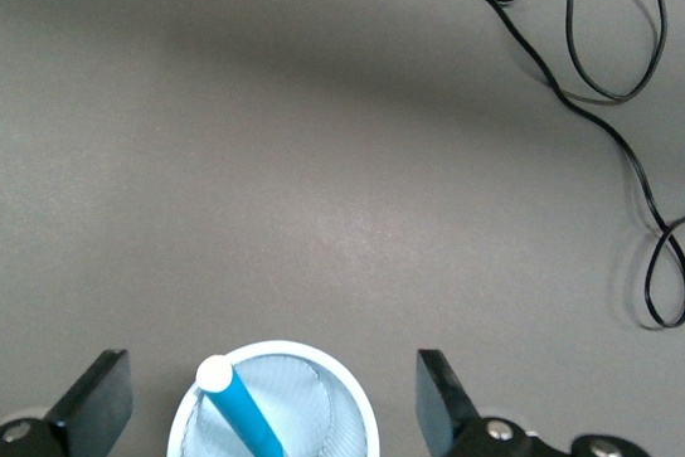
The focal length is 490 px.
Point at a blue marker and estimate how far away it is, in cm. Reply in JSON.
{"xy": [242, 413], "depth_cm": 21.1}
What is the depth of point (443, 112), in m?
0.372
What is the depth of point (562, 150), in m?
0.374
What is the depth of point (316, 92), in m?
0.364
